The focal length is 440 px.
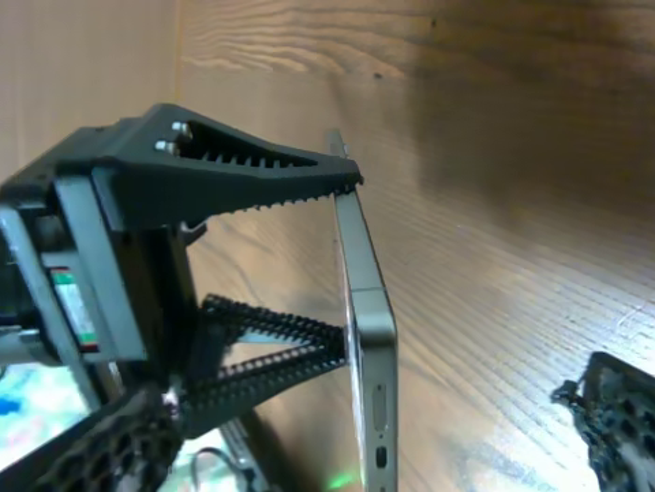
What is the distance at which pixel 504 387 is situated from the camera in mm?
235

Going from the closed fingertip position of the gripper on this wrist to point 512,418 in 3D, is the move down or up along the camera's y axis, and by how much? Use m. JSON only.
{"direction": "down", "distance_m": 0.058}

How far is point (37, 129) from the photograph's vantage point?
70.5 centimetres

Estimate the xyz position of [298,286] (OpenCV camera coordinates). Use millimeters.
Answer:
(-27, 39, 434)

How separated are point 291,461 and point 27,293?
0.38 metres

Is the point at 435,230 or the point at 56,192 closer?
the point at 56,192

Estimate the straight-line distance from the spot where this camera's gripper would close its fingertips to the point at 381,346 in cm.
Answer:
1.5

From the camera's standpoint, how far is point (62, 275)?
127 mm

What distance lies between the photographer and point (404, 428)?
1.008 feet

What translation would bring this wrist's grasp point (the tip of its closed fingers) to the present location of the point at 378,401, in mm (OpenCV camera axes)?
(5, -1, 2)

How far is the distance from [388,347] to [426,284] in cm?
19.9

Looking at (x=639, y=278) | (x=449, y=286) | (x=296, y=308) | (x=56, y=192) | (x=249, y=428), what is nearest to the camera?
(x=56, y=192)

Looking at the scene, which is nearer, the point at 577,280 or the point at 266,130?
the point at 577,280

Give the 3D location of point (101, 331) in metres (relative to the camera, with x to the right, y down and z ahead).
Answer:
(-0.067, 0.026, 0.137)

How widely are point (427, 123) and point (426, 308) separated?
0.387ft

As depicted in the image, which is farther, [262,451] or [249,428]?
[249,428]

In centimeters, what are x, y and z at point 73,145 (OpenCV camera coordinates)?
(-8.3, -3.3, 15.0)

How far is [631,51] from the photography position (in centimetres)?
17.4

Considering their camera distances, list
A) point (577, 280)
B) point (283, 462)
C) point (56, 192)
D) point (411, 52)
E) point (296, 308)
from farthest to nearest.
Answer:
point (283, 462) > point (296, 308) > point (411, 52) > point (577, 280) > point (56, 192)

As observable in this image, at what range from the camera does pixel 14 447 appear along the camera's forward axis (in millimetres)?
889

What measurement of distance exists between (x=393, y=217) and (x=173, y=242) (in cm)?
16.6

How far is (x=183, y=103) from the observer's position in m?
0.76

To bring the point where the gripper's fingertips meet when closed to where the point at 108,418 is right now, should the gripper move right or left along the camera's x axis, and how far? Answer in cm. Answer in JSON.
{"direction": "left", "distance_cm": 4.3}

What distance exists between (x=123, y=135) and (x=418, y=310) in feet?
0.69

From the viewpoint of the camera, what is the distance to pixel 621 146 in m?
0.18

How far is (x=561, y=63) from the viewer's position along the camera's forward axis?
0.657 feet

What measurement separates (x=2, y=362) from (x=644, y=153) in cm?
24.9
